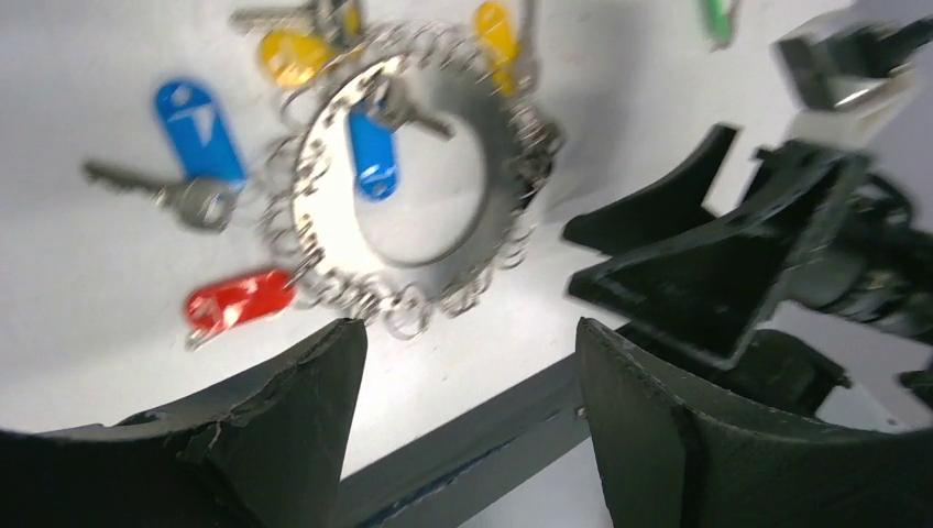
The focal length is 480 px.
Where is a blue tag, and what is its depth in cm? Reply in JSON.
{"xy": [189, 112], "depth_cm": 18.5}
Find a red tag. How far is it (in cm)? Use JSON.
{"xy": [241, 299], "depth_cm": 22.2}
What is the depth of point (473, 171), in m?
0.281
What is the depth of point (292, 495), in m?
0.093
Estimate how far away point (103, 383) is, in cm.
20.3
